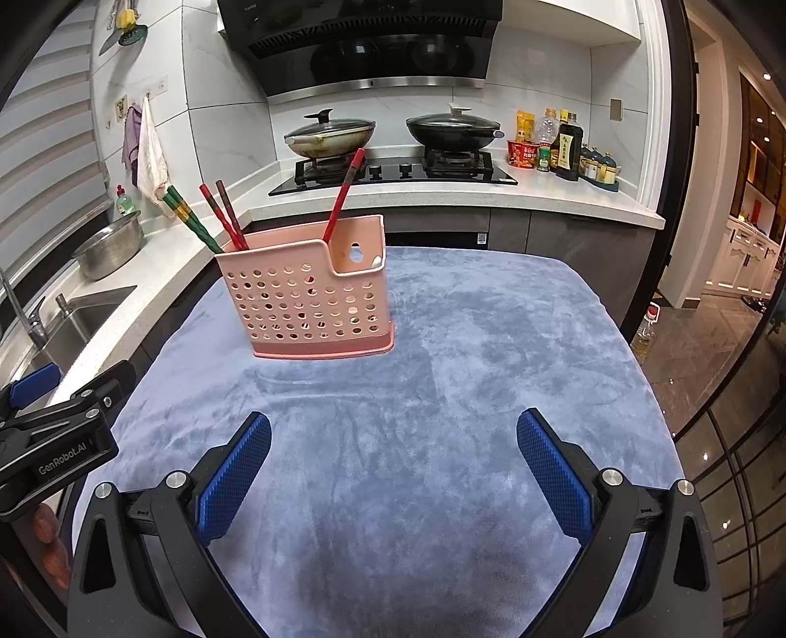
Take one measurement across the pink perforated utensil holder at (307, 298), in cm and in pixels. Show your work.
Physical span ≈ 15.9 cm
Edges: (297, 224), (311, 359)
Span in the image = sqrt((311 - 297)^2 + (359 - 224)^2) = 136 px
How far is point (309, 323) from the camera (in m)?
0.328
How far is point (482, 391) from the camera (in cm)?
29.4
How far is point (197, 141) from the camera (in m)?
0.618
